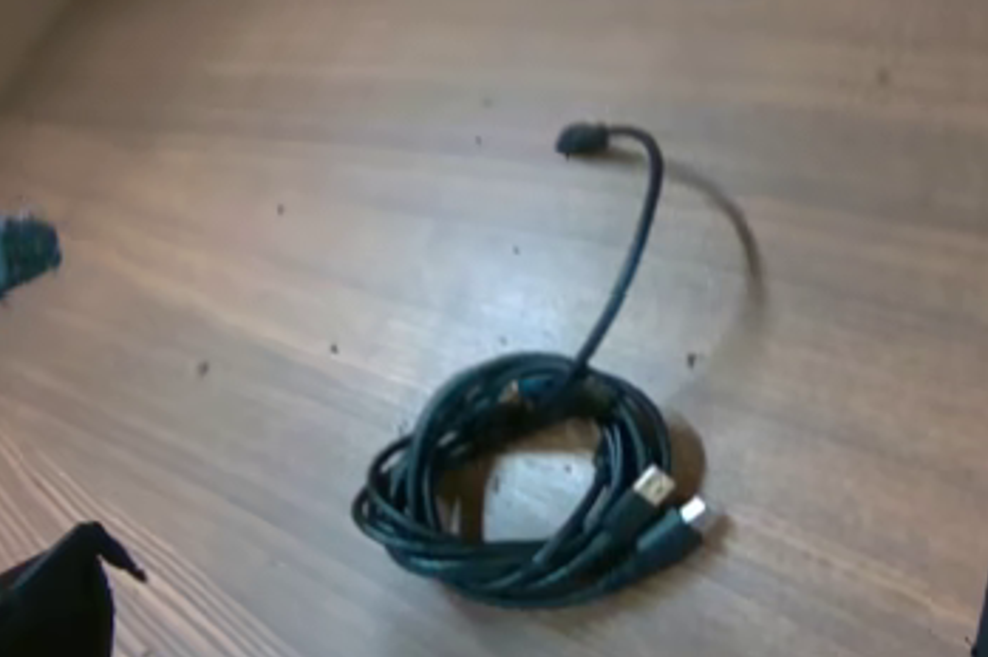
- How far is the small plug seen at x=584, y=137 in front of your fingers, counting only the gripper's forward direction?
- Looks like 15.9in.
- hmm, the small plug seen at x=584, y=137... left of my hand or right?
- That's right.
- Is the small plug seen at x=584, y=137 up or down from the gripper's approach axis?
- Go down.
